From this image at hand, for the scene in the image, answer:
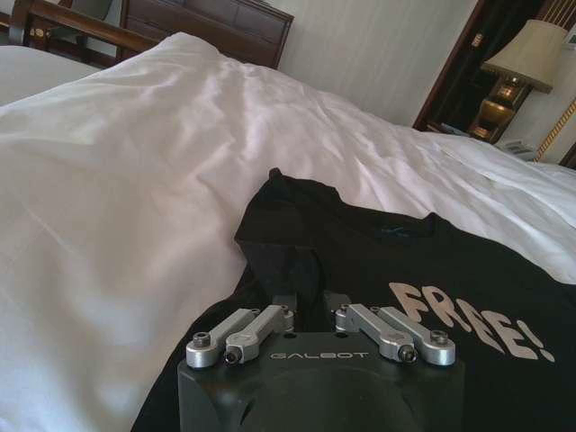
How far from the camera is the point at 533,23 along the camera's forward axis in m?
2.054

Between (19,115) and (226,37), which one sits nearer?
(19,115)

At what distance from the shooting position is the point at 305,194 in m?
0.426

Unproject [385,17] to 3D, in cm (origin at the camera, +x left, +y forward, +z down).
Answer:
(-84.9, 310.5, -178.7)

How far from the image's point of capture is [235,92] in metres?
0.803

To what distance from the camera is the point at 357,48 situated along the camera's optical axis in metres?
3.197

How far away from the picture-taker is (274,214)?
1.141 ft

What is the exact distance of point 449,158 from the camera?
121.9cm

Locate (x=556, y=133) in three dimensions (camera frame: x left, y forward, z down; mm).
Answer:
(-1590, 2094, -517)

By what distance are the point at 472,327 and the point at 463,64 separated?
11.797 feet

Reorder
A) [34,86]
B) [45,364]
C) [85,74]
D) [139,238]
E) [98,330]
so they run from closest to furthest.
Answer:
[45,364] < [98,330] < [139,238] < [34,86] < [85,74]

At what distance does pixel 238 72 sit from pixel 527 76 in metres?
1.869

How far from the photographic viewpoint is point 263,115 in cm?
67.8

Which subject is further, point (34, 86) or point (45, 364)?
point (34, 86)

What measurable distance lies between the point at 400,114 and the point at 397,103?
123 mm

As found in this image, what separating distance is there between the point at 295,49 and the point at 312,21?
0.263 meters

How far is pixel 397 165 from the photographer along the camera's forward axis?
0.743 metres
